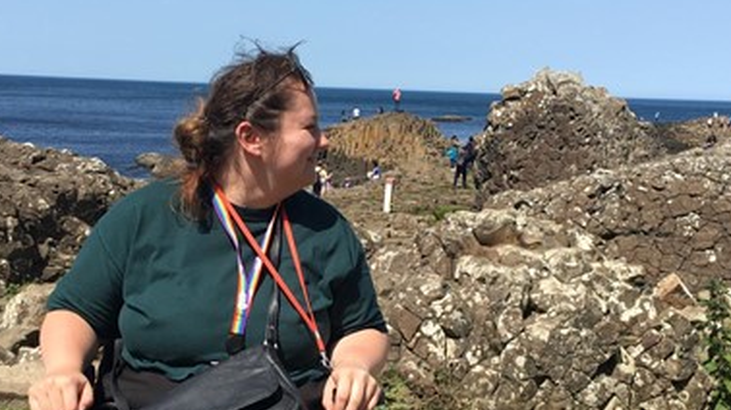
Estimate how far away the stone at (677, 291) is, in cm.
847.7
